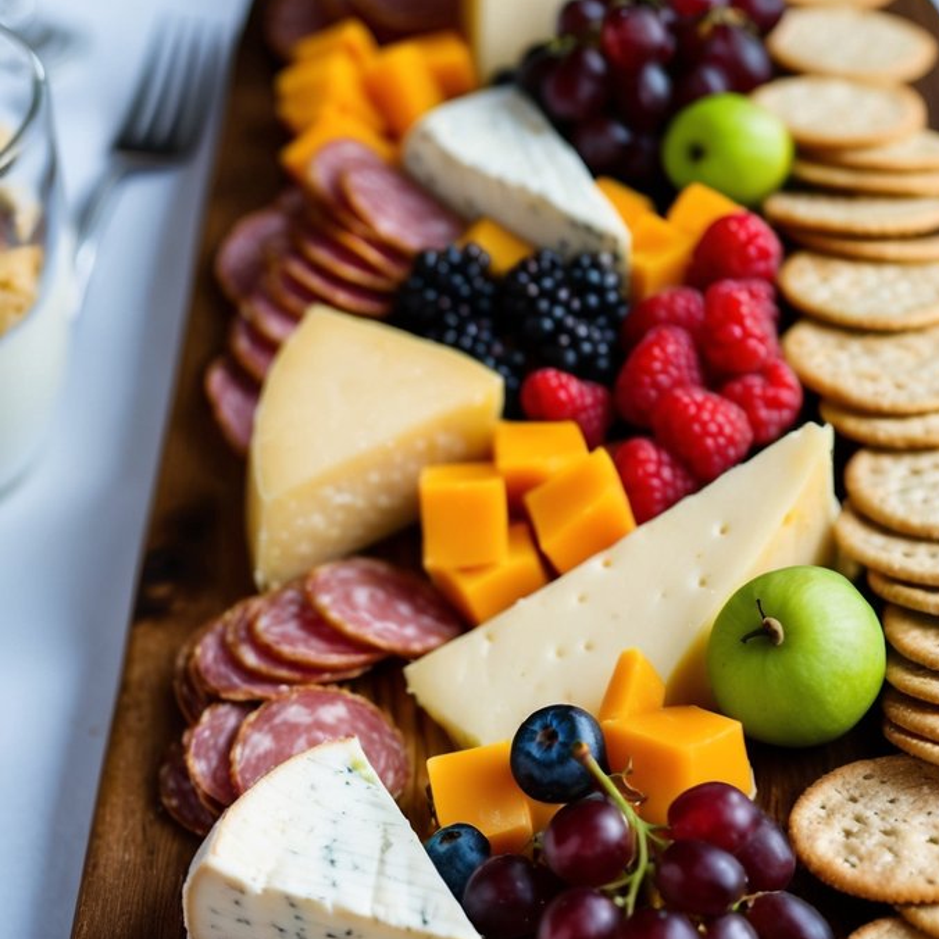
The width across the cheese wedge near (636, 597) works out to 52mm.
The blue cheese wedge near (336, 893) lies at roughly 636mm from the camera.
From the dark grape bunch near (649, 52) to the cheese wedge near (636, 597) it is 239mm.
From the camera's viewpoint, the closer of the cheese wedge near (636, 597) and the silver fork near (150, 125) is the cheese wedge.
